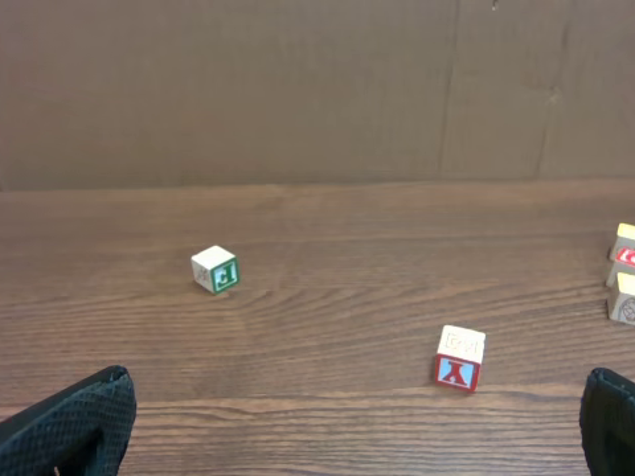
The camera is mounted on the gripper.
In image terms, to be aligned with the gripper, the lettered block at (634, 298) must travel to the left.
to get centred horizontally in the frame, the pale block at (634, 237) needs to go left.
